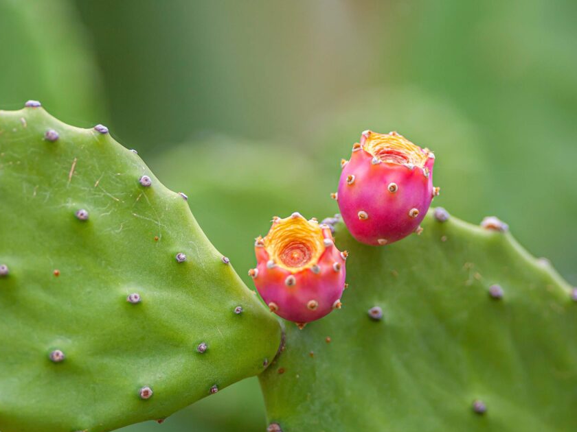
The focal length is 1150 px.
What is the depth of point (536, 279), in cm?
45.8
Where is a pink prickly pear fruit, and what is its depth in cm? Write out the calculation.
Position in the image: (385, 187)
Endpoints: (370, 243), (400, 136)
Size in the image = √((400 − 370)² + (243 − 136)²) = 111 px
True size ≈ 3.9 cm
Distance = focal length × true size ÷ size in the image = 1150 × 3.9 ÷ 111 = 40.4 cm
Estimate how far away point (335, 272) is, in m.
0.38
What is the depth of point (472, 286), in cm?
44.7
